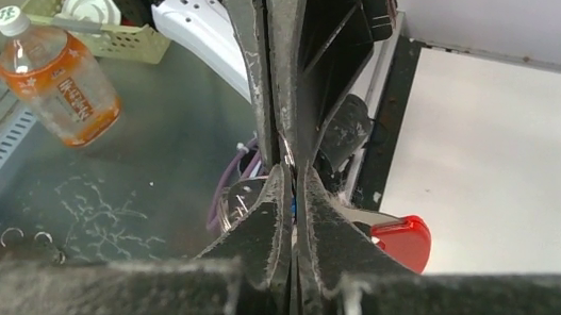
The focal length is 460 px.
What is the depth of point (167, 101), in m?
0.656
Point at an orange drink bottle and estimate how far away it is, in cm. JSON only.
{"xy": [58, 85], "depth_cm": 53.1}
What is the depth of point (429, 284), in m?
0.032
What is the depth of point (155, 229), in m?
0.546
